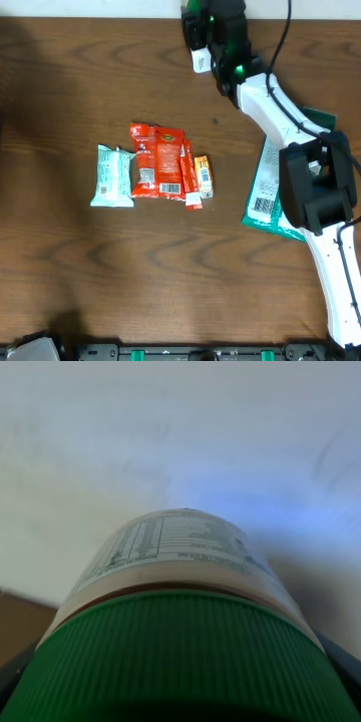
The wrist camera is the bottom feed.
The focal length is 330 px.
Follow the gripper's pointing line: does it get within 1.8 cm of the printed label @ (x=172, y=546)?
no
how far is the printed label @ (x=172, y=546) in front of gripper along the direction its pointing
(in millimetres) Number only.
6
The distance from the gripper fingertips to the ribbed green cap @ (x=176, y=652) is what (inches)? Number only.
1.7
